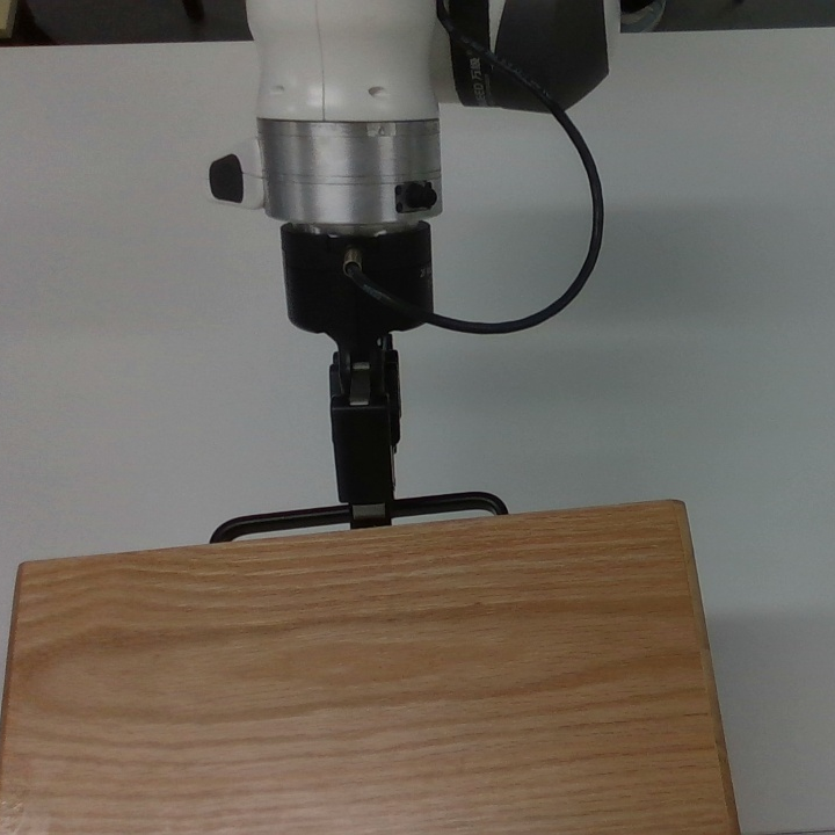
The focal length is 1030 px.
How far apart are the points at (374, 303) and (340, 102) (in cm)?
9.5
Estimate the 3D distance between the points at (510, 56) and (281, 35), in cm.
12.5
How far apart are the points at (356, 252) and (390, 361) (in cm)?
6.1
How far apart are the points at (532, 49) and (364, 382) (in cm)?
19.4
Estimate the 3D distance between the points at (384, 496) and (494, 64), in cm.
23.4
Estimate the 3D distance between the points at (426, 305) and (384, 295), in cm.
3.0
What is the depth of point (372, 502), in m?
0.533
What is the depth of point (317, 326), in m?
0.508
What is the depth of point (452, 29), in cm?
53.4
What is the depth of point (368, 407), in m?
0.488
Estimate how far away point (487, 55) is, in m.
0.541
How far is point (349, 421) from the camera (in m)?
0.490
